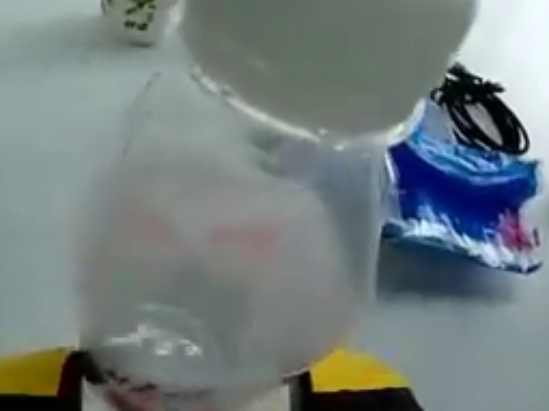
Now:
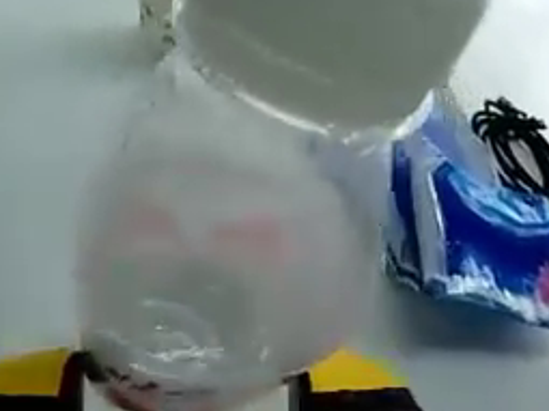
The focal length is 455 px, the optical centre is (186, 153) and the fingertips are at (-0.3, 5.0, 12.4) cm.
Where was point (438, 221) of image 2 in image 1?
[390, 169]
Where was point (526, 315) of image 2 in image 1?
[488, 259]
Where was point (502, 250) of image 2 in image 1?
[459, 199]
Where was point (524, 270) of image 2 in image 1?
[484, 218]
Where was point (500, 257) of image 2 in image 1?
[458, 205]
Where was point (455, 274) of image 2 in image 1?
[410, 218]
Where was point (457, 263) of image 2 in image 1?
[412, 208]
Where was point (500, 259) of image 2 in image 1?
[458, 207]
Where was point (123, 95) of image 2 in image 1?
[96, 87]
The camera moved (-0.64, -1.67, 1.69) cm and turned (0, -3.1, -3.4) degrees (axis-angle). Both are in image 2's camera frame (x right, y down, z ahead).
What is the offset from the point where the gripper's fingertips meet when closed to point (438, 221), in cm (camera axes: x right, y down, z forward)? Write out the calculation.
In image 1: (390, 169)
Lens distortion: too large to triangulate
Estimated depth ~ 19.0 cm
Right of the camera ~ 11.9 cm
Down from the camera ~ 3.2 cm
Offset = (right, down, depth) - fingertips = (11.9, 3.2, 19.0) - (-0.3, 5.0, 12.4) = (12.2, -1.8, 6.6) cm
Between the fingers? no
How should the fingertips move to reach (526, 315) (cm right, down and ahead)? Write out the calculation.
In image 1: (488, 259)
Lens distortion: too large to triangulate
Estimated depth ~ 18.1 cm
Right of the camera ~ 18.1 cm
Down from the camera ~ 8.7 cm
Offset = (right, down, depth) - fingertips = (18.1, 8.7, 18.1) - (-0.3, 5.0, 12.4) = (18.4, 3.7, 5.7) cm
Between the fingers? no
